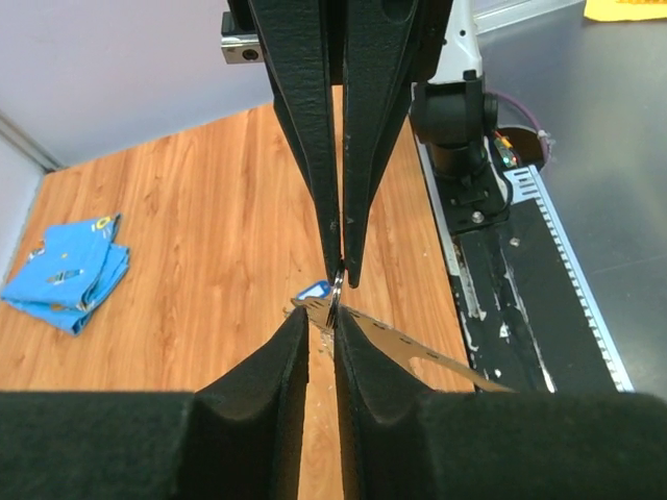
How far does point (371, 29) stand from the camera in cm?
11.0

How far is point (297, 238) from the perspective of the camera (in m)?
0.605

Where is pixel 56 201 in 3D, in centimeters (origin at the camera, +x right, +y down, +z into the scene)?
(-51.4, -9.0, 81.4)

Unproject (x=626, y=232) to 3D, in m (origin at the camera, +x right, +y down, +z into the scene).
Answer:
(0.308, -0.018, 0.480)

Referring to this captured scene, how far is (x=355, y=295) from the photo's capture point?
0.534 meters

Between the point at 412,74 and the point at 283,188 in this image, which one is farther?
the point at 283,188

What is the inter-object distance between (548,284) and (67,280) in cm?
65.2

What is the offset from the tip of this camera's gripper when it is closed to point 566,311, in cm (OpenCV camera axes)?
(23.8, 4.2, 30.5)

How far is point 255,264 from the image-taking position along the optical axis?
1.979 ft

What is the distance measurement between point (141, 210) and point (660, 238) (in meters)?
0.703

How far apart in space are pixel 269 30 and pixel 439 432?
105mm

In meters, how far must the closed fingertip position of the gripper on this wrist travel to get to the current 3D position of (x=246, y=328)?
0.425

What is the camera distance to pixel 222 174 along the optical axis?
716mm

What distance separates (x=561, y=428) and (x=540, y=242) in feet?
1.683

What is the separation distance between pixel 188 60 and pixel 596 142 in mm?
635

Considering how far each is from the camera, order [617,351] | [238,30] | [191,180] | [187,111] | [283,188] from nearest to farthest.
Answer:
[238,30] → [617,351] → [283,188] → [191,180] → [187,111]

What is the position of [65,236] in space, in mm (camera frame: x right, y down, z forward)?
(-447, -22, 730)

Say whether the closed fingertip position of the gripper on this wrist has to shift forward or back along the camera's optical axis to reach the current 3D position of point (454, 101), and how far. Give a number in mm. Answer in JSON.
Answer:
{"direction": "forward", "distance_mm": 308}

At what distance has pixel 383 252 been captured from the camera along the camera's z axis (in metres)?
0.555

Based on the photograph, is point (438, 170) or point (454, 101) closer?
point (454, 101)

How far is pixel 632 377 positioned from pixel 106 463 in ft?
1.590

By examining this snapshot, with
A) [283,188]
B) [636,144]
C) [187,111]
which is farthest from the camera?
[187,111]

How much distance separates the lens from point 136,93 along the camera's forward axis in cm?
80.4

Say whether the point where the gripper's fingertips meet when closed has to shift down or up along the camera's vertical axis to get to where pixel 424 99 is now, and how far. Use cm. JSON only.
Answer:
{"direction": "up", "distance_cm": 17.4}

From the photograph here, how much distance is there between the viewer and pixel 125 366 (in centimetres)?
57.7

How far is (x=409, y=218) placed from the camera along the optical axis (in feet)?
1.867

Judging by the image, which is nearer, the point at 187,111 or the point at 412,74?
the point at 412,74
